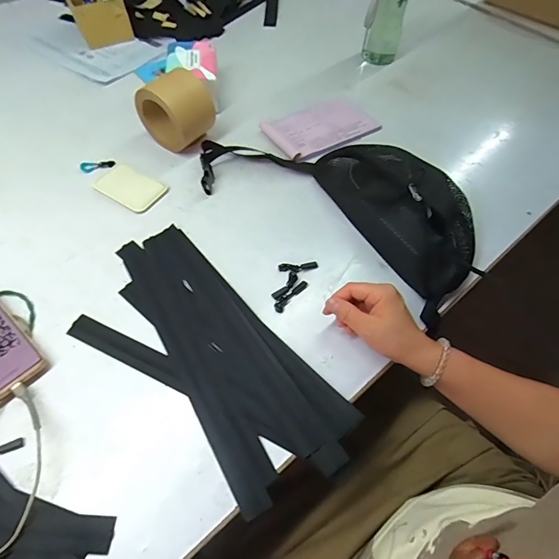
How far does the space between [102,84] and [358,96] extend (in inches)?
21.12

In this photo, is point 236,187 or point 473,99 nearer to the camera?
point 236,187

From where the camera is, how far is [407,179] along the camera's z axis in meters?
0.538

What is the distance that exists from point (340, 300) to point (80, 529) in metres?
0.341

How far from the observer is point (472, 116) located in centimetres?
102.2

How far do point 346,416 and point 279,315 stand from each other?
0.145 m

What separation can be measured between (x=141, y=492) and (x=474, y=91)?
1042 millimetres

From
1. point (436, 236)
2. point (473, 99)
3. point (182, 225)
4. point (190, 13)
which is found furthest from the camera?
point (473, 99)

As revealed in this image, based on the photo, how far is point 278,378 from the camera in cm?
44.9

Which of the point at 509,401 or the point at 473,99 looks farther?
the point at 473,99

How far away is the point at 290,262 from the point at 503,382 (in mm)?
286

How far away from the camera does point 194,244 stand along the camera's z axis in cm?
55.3

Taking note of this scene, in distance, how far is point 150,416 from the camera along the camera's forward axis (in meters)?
0.431

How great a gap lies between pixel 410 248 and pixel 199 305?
0.278 metres

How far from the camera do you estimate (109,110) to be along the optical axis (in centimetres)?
69.1

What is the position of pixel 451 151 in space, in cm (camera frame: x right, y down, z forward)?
(52.1, -38.7, 118.3)

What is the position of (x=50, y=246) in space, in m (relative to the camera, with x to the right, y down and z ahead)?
(-0.316, -0.046, 0.540)

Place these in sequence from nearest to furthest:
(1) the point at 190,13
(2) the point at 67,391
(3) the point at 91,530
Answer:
(3) the point at 91,530, (2) the point at 67,391, (1) the point at 190,13

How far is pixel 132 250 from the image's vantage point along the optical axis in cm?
54.4

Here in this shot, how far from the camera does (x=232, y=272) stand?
529 millimetres

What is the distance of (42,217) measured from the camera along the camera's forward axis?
0.568 metres

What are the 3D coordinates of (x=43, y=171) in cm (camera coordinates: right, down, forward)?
(-38.1, -17.5, 62.9)
